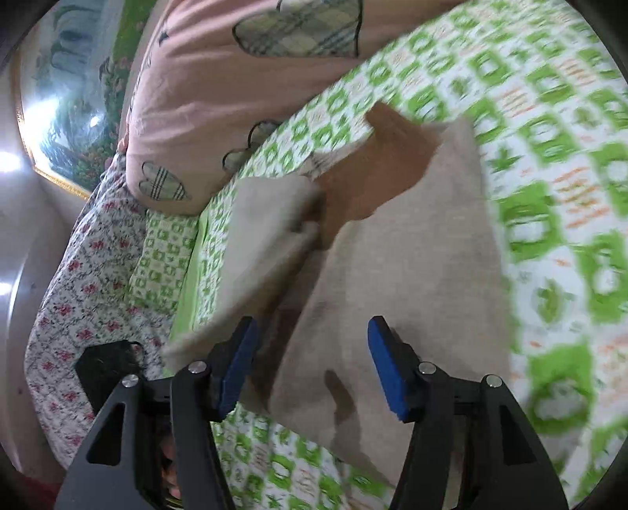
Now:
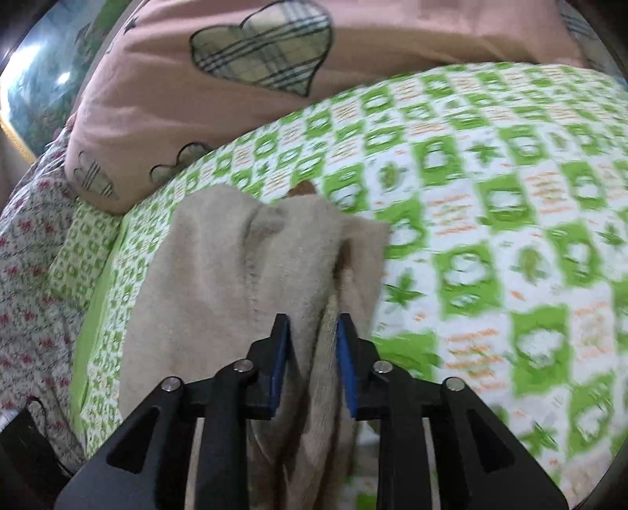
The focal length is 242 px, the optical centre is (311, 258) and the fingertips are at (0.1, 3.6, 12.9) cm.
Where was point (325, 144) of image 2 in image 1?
[393, 84]
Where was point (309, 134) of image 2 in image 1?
[373, 82]
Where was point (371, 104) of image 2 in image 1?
[418, 46]
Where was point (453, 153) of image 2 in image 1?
[499, 60]
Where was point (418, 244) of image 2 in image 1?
[501, 127]
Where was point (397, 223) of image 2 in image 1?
[479, 118]
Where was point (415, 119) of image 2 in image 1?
[458, 47]
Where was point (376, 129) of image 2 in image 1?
[431, 61]
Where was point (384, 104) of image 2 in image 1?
[428, 43]
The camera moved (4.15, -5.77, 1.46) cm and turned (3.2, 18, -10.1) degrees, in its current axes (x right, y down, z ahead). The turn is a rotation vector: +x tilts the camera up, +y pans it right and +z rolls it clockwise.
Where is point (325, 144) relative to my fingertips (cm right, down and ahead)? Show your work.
Match in image 1: (393, 84)
Lens distortion: too large to triangulate
Estimated depth: about 24.7 cm
Right of the camera: about 1.5 cm
Down from the camera: about -12.6 cm
From the fingertips = (right, down, depth) - fingertips = (1.5, -12.6, 24.7) - (0.1, 3.6, 12.9) = (1.4, -16.2, 11.8) cm
If I closed now, would that point be between the fingertips? no
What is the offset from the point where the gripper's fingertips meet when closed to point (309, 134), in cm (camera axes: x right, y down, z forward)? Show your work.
Match in image 1: (373, 82)
Lens distortion: too large to triangulate
Estimated depth: about 27.6 cm
Right of the camera: about -0.4 cm
Down from the camera: about -15.6 cm
From the fingertips = (right, down, depth) - fingertips = (-0.4, -15.6, 27.6) - (0.1, 3.6, 12.9) = (-0.5, -19.2, 14.7) cm
If I closed now, would that point be between the fingertips? no
